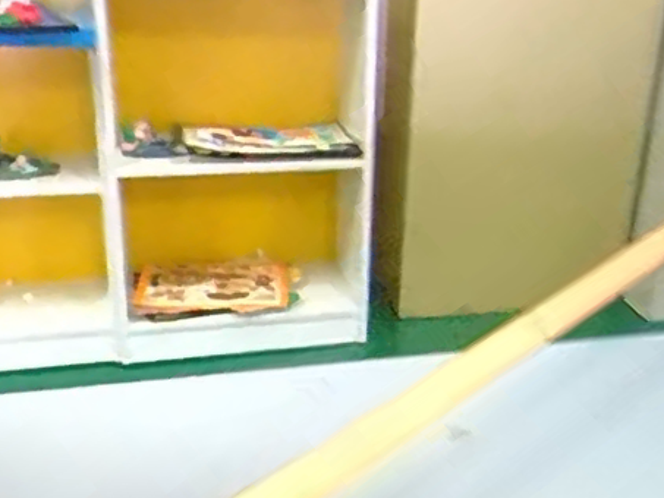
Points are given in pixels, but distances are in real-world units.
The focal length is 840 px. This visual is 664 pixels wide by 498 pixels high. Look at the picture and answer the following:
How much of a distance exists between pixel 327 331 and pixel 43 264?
30.82 inches

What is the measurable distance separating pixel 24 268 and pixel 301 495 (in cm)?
213.4

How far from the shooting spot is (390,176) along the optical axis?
2.246 metres

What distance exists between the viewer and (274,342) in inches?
85.42

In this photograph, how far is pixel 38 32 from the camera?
72.33 inches

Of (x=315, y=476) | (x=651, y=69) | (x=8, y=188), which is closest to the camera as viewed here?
(x=315, y=476)

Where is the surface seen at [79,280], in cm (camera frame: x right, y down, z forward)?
(-65.2, 8.2, 223.2)

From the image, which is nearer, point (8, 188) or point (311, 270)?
point (8, 188)

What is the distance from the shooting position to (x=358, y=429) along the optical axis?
37.7 cm

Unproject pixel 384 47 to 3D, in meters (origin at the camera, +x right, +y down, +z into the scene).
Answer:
(0.139, -0.528, 2.191)

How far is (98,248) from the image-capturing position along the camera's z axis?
2270 mm

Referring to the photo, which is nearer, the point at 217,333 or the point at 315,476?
the point at 315,476

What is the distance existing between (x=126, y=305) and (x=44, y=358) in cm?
24.0

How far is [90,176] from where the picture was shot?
206.7cm

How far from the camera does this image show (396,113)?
7.284 feet

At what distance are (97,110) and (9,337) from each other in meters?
0.654

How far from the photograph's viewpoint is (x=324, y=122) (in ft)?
7.741

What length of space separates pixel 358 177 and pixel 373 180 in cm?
6.5

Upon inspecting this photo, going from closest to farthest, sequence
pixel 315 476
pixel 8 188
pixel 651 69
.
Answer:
pixel 315 476, pixel 8 188, pixel 651 69

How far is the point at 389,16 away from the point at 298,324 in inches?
32.86

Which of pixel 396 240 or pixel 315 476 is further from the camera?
pixel 396 240

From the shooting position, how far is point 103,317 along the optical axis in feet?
7.171

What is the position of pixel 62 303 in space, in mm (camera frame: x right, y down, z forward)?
(-705, 144, 2259)
